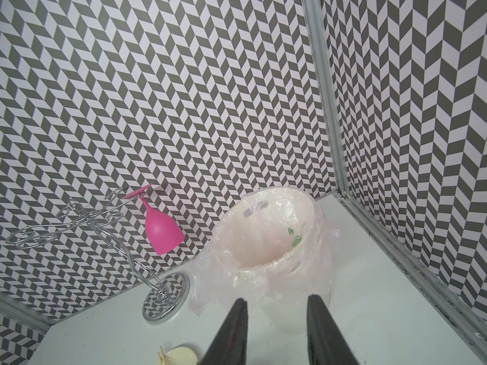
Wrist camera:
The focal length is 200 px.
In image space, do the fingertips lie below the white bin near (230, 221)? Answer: yes
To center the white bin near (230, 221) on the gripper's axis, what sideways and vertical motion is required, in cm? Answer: left: 7.5 and down: 14.6
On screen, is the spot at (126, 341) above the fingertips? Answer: no
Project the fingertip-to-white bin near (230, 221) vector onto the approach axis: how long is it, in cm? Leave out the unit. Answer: 27.8
